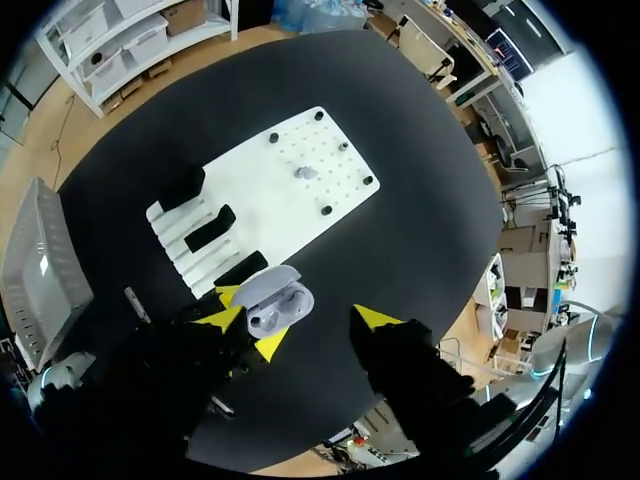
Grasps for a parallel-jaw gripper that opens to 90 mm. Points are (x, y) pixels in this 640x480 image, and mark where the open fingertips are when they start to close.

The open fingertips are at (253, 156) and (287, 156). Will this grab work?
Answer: No

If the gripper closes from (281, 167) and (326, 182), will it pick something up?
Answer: Yes

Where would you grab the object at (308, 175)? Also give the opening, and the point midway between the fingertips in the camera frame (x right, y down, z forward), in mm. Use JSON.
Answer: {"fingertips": [[288, 173], [318, 182]], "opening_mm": 41, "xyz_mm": [-5, -70, 261]}

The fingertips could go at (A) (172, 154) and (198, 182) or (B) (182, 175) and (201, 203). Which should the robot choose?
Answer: B

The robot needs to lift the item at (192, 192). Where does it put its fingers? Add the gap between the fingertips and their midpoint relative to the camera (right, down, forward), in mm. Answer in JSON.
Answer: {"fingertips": [[178, 178], [194, 208]], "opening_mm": 46, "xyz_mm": [-146, -49, 223]}

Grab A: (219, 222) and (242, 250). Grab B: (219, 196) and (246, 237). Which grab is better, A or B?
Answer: B

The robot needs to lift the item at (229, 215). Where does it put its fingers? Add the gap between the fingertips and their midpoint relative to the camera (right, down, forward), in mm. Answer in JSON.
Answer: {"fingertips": [[203, 216], [223, 246]], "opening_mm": 43, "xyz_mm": [-110, -3, 229]}

